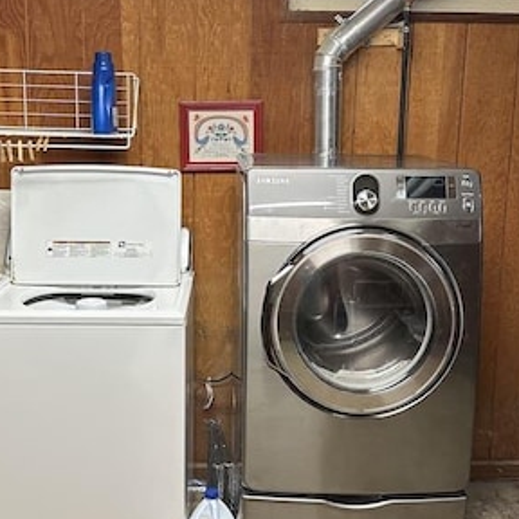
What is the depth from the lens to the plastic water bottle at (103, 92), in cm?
255.1
